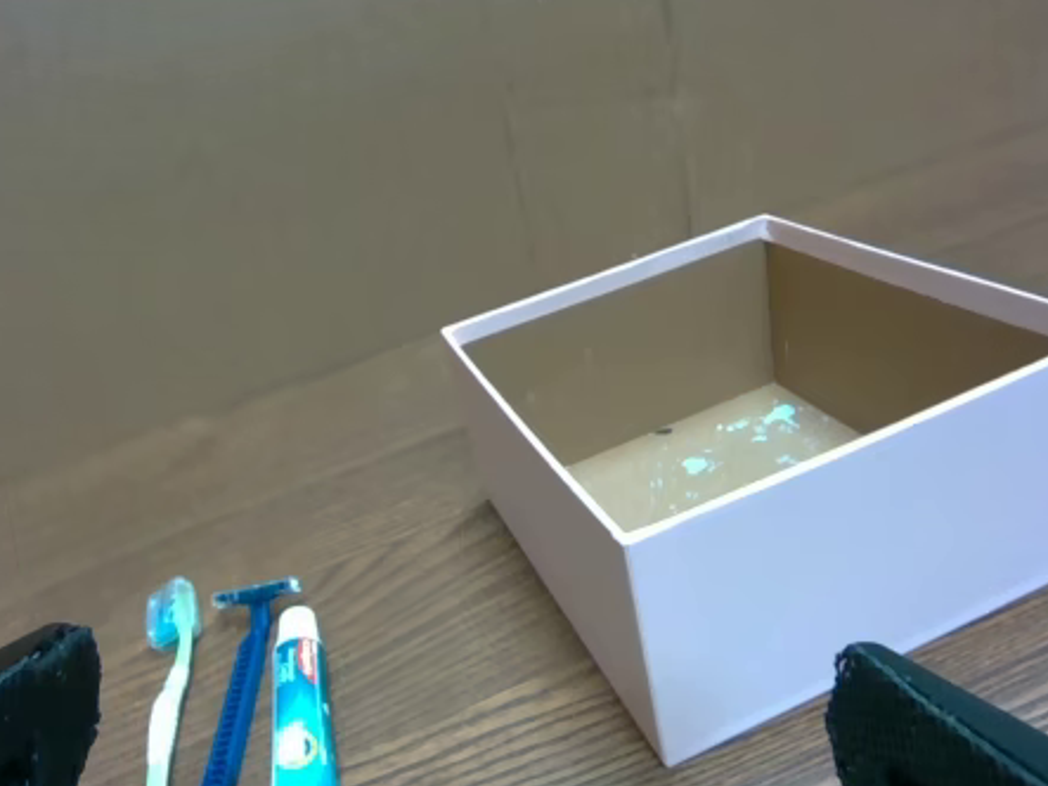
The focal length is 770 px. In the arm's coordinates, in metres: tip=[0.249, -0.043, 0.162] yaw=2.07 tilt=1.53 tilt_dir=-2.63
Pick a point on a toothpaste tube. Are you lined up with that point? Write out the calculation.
Toothpaste tube: at (303, 775)
Spot straight below the gripper: below the image
Gap right in the image ≈ -0.094 m
Gap up in the image ≈ 0.108 m
Image right, in the arm's axes = (cos(yaw), sin(yaw)) = (cos(2.07), sin(2.07)) = (-0.479, 0.878)
Image up, in the arm's axes = (-sin(yaw), cos(yaw)) = (-0.878, -0.479)
Move = gap right · image right + gap up · image up = -0.094 · (-0.479, 0.878) + 0.108 · (-0.878, -0.479) = (-0.050, -0.134) m
Target = tip + move = (0.249, -0.043) + (-0.050, -0.134) = (0.199, -0.177) m
Length of the move = √((-0.050)² + (-0.134)²) = 0.143 m
Lined up (within 0.02 m)? 0.143 ≥ 0.02, so no
